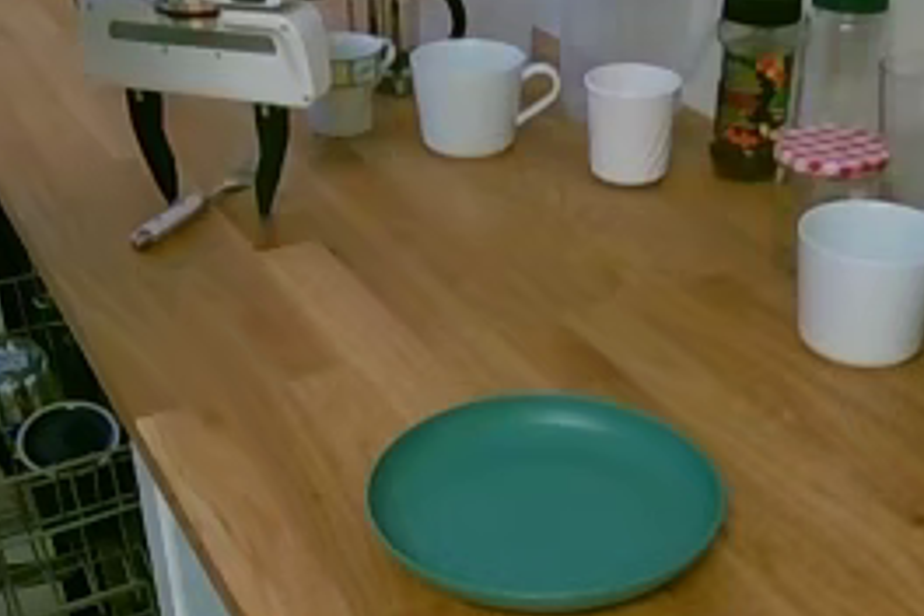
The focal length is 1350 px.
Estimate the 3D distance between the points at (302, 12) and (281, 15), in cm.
2.2
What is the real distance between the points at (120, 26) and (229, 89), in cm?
9.8
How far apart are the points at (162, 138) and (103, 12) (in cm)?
10.5
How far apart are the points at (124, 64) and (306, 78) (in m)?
0.157
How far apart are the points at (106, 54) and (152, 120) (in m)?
0.061
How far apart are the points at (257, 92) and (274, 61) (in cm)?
3.1
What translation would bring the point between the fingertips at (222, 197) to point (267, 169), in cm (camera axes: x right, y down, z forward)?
4.5, -1.5, -4.1
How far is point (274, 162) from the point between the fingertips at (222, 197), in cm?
6.6
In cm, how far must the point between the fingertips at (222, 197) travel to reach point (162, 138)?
6.6
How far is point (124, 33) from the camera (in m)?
1.042
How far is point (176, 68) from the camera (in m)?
1.041
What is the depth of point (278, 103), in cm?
104.0
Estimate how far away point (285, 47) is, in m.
1.002
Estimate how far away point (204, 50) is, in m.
1.026
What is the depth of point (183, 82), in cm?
104.6
